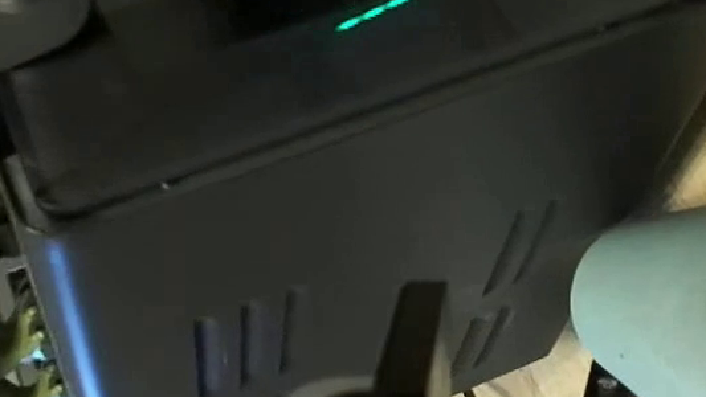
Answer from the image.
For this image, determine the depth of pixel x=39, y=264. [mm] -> roughly 220 mm
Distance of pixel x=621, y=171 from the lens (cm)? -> roughly 29.7 cm
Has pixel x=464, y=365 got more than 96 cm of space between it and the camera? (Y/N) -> N
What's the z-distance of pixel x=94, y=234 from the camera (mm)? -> roughly 211 mm
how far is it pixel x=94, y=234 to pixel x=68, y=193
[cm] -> roughly 1.0 cm
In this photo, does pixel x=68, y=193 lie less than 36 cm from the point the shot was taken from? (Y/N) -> Y
